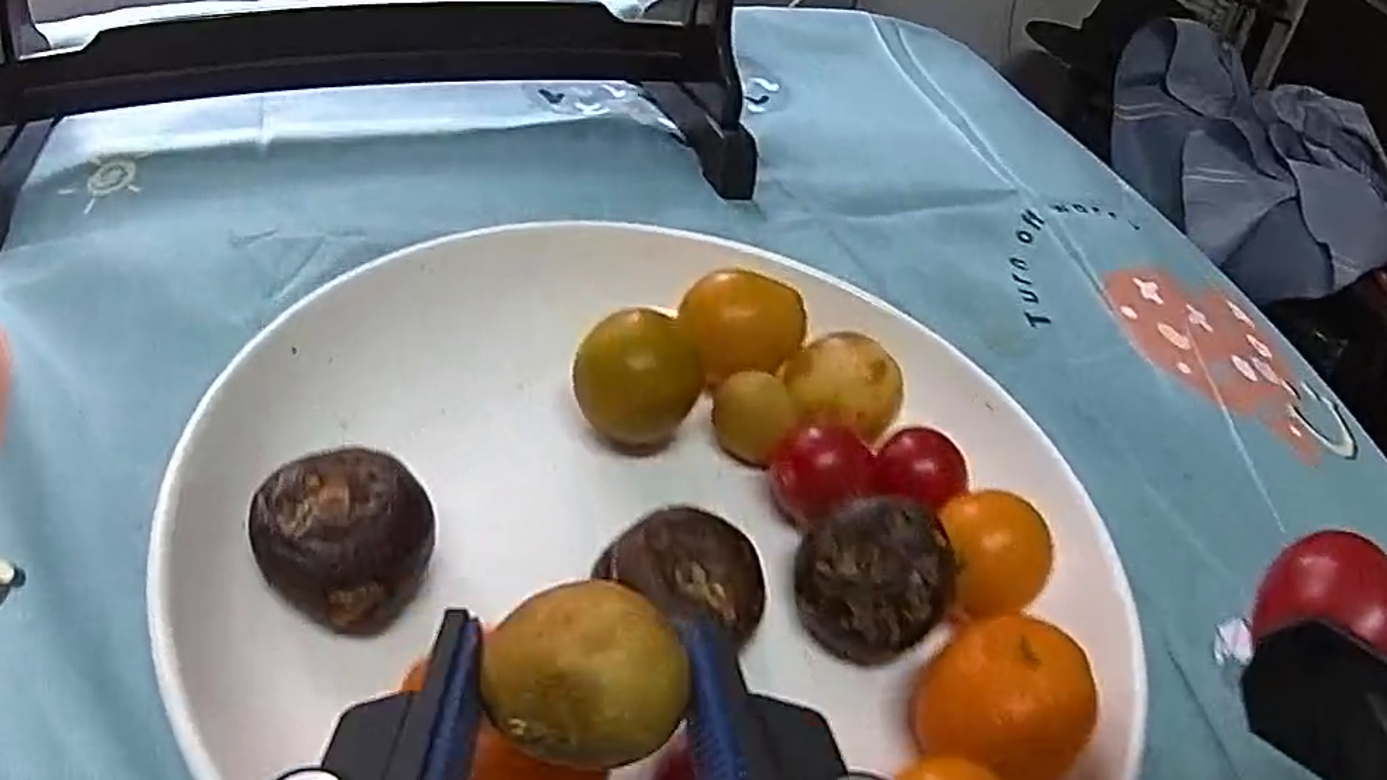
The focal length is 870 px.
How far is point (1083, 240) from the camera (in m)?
0.390
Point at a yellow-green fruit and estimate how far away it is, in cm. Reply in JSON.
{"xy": [587, 670], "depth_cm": 10.6}
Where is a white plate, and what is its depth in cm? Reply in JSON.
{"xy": [440, 323], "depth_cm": 26.6}
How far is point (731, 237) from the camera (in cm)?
36.8
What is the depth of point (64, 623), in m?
0.190
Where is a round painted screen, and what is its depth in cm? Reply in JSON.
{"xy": [355, 55], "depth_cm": 36.8}
